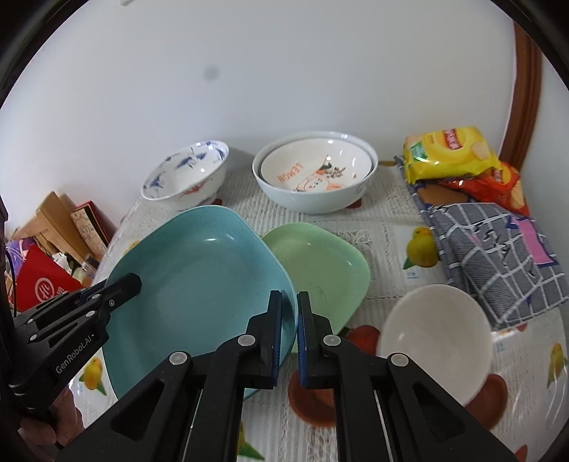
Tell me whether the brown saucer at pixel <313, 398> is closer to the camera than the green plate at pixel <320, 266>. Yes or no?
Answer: Yes.
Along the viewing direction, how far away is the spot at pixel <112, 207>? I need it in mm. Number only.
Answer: 543
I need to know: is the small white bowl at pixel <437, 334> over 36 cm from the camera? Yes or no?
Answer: No.
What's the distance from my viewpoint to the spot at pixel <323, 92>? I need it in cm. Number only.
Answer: 33.2
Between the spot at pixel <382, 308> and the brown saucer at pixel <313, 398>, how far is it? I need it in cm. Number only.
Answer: 12.3
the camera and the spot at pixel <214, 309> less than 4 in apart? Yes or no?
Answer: No.
